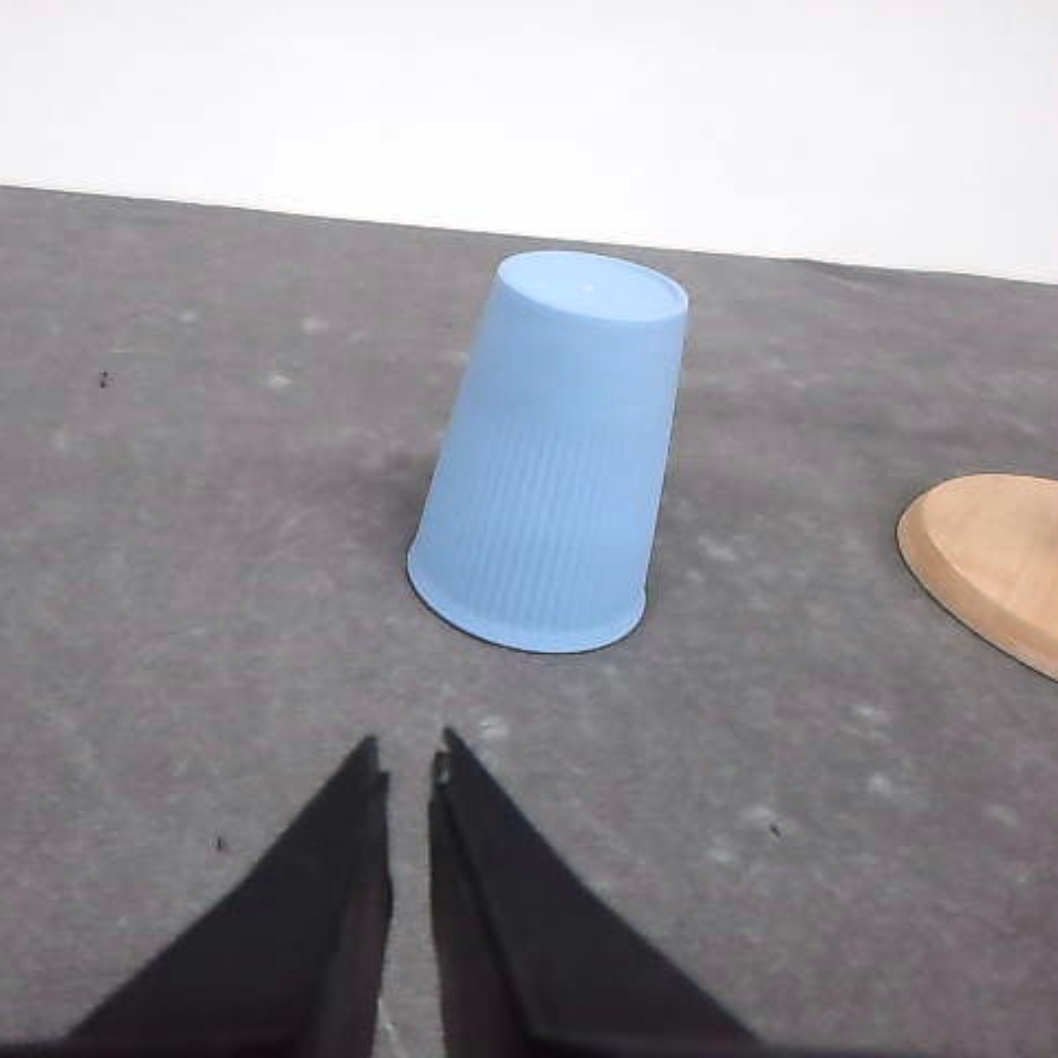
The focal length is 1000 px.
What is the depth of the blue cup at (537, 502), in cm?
31.8
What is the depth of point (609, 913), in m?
0.09
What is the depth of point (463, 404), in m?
0.32
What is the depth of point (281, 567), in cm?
34.8
